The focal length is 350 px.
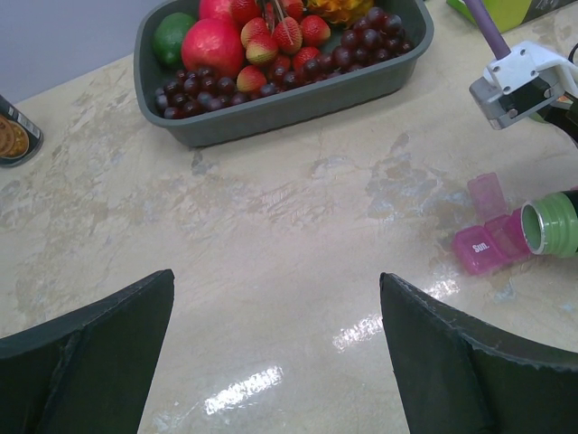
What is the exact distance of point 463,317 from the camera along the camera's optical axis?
0.093 metres

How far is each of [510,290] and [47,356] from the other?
0.338 meters

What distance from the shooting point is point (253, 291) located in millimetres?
342

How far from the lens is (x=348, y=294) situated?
1.074ft

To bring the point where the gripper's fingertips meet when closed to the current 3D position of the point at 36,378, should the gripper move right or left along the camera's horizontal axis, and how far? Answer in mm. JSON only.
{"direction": "left", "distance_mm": 43}

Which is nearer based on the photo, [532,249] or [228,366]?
[532,249]

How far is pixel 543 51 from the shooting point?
0.197 m

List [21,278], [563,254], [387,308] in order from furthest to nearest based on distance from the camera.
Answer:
[21,278] > [563,254] > [387,308]

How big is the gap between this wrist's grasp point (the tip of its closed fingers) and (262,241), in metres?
0.219

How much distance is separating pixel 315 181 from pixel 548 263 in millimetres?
234

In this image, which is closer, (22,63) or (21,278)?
(21,278)

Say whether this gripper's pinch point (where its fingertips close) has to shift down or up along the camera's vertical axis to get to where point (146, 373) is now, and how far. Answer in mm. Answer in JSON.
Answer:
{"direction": "down", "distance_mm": 28}

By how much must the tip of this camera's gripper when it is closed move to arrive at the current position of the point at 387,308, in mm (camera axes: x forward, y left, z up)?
(-16, -43, -9)

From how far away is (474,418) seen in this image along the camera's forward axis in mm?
70

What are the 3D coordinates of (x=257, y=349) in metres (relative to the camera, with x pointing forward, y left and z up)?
(0.317, 0.033, -0.117)

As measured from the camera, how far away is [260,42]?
41.1 cm

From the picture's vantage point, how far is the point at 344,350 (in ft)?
1.001

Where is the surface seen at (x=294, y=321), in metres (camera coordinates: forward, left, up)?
(0.323, 0.000, -0.093)

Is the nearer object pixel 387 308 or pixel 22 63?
pixel 387 308

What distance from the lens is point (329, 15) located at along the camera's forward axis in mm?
462

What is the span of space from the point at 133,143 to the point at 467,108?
0.418 m

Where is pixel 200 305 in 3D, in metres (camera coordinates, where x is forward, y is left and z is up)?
(0.344, 0.093, -0.083)

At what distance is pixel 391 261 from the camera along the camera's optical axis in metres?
0.335

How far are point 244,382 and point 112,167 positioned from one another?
31.5 cm

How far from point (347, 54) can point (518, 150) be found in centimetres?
21.2

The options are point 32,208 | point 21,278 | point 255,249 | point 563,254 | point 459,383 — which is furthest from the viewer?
point 32,208

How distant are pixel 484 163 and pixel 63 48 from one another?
1.949 ft
